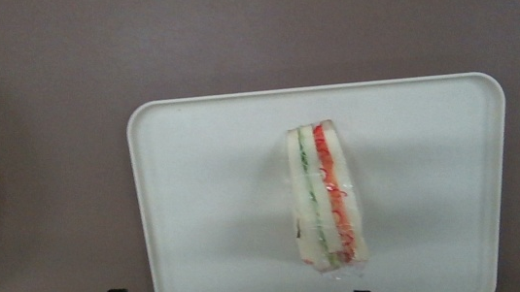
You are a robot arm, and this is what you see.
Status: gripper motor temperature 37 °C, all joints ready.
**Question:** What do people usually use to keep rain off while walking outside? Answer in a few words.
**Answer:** An umbrella

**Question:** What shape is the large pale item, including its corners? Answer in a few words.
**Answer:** Rectangle with rounded corners

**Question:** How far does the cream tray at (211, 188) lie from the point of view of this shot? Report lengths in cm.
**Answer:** 39.9 cm

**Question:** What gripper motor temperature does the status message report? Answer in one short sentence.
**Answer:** The gripper motor temperature is 37 °C.

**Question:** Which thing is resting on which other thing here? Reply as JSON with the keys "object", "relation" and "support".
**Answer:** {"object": "sandwich", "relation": "on", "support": "tray"}

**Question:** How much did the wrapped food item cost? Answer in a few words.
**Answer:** Can't tell from the photo

